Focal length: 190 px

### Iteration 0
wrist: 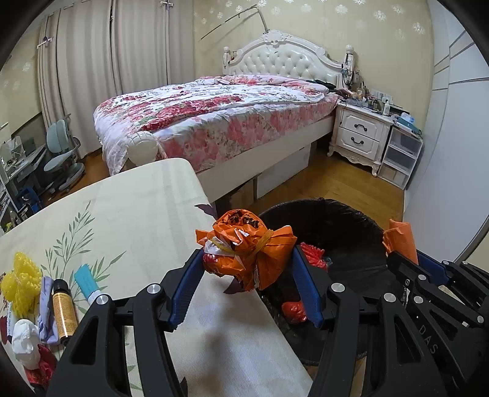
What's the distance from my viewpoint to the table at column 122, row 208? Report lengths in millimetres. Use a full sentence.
The table at column 122, row 208 is at a depth of 211 mm.
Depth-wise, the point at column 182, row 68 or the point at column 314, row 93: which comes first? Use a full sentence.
Out of the point at column 182, row 68 and the point at column 314, row 93, closest to the camera is the point at column 314, row 93.
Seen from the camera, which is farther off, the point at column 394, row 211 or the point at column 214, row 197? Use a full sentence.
Of the pair the point at column 394, row 211 and the point at column 214, row 197, the one farther out is the point at column 394, row 211.

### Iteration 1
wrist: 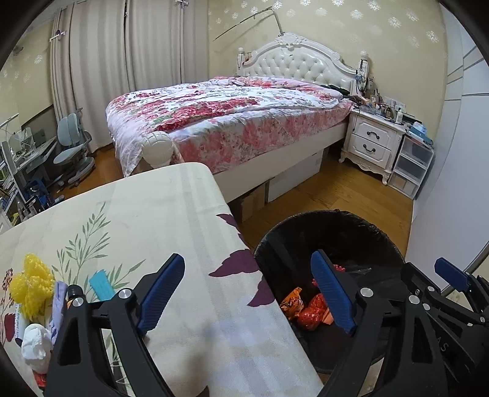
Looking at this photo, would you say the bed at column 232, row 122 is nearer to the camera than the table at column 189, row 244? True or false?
false
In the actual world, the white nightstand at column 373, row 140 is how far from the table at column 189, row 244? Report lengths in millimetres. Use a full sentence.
The Euclidean distance from the white nightstand at column 373, row 140 to the table at column 189, row 244 measures 1698 mm.

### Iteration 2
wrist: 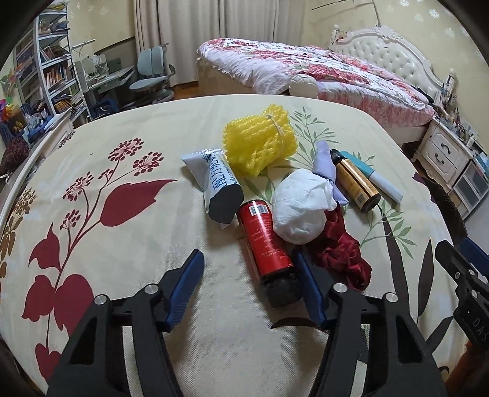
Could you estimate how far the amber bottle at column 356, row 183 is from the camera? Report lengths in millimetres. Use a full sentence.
The depth of the amber bottle at column 356, row 183 is 144 mm.

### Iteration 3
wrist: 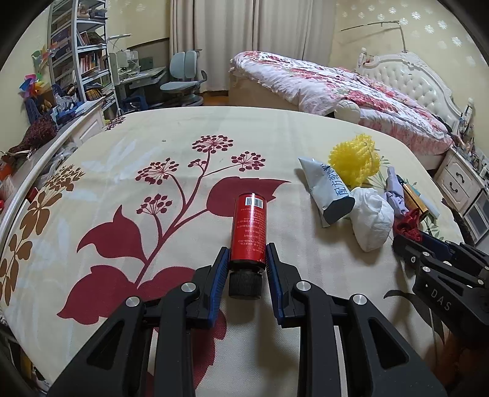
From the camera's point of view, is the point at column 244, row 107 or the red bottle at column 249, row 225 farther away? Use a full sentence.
From the camera's viewpoint, the farther of the red bottle at column 249, row 225 and the point at column 244, row 107 is the point at column 244, row 107.
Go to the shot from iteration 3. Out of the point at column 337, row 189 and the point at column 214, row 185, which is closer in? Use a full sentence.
Of the two, the point at column 337, row 189 and the point at column 214, row 185, the one nearest the camera is the point at column 337, row 189.
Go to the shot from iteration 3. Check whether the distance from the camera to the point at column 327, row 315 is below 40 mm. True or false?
false
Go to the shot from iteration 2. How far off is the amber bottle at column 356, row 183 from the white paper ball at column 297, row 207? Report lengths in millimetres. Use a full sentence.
Going straight from the white paper ball at column 297, row 207 to the amber bottle at column 356, row 183 covers 84 mm.
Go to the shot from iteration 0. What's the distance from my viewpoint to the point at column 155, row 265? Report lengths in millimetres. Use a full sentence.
The point at column 155, row 265 has a depth from the camera of 153 mm.
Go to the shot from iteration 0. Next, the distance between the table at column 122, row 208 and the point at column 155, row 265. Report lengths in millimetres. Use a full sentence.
The straight-line distance between the table at column 122, row 208 and the point at column 155, row 265 is 112 mm.
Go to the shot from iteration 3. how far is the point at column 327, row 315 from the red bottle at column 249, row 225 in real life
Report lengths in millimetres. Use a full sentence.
The distance separating the red bottle at column 249, row 225 and the point at column 327, row 315 is roughly 70 mm.
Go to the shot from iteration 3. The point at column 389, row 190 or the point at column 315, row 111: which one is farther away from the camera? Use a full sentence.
Between the point at column 389, row 190 and the point at column 315, row 111, the more distant from the lens is the point at column 315, row 111.
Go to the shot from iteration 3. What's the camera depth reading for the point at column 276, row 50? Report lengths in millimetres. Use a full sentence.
From where the picture was taken, the point at column 276, row 50 is about 2050 mm away.
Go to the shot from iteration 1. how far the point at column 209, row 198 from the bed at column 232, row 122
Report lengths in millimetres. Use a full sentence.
The distance separating the point at column 209, row 198 and the bed at column 232, row 122 is roughly 475 mm.
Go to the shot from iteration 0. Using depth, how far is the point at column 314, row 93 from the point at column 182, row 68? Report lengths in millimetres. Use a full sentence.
Taking depth into account, the point at column 314, row 93 and the point at column 182, row 68 are 2352 mm apart.
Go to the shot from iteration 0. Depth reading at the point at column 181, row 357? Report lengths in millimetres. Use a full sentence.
The point at column 181, row 357 is at a depth of 95 mm.
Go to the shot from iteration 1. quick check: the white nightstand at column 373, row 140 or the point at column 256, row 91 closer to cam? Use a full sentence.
Depth-wise, of the white nightstand at column 373, row 140 and the point at column 256, row 91, the nearer is the point at column 256, row 91.
